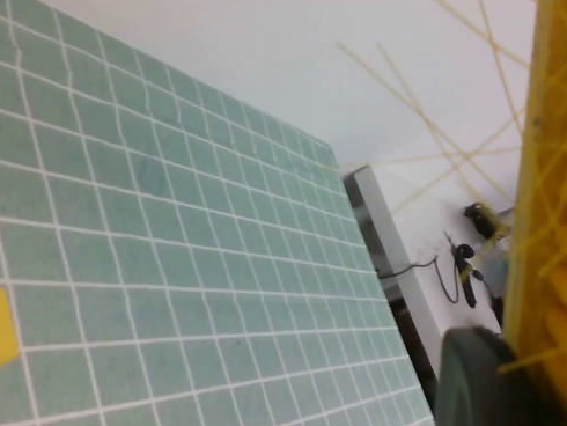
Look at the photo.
Am I right that the spot at <28, 164> is closer to the camera than the spot at <374, 183>, or not? (yes/no) Yes.
Which is closest to the camera between the spot at <222, 215> and the spot at <194, 390>? The spot at <194, 390>.
Next, the distance between the spot at <374, 183> and the spot at <355, 258>. 11.2 in.
How far is the spot at <355, 258> from me, looking through this camera? 35.7 in.
Work out which of the spot at <100, 364> and the spot at <396, 313> is closer to the camera. The spot at <100, 364>.
